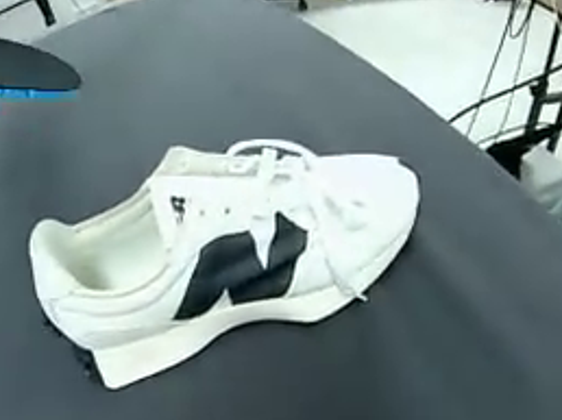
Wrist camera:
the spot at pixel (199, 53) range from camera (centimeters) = 67.9
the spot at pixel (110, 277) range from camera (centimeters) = 28.7
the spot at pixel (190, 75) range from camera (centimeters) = 62.5
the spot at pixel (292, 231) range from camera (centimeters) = 29.9
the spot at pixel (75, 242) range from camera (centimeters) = 28.2
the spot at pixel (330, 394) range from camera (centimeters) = 28.1
